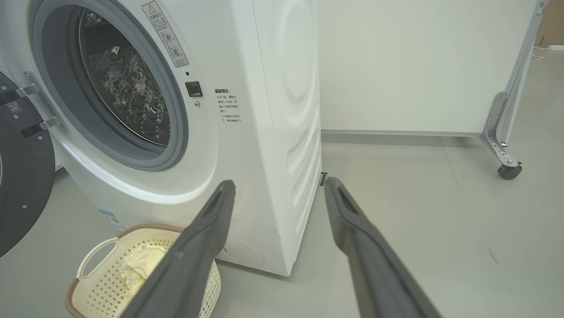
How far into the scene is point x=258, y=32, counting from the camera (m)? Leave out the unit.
0.28
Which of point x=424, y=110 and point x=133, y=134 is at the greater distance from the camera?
point x=424, y=110
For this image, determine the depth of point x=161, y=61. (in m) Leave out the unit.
0.31
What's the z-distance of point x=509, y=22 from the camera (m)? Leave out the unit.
0.64
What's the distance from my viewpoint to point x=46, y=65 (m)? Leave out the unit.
0.39
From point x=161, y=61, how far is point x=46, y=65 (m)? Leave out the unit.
0.27
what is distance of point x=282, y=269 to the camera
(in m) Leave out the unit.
0.51
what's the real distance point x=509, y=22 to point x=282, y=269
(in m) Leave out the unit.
0.95
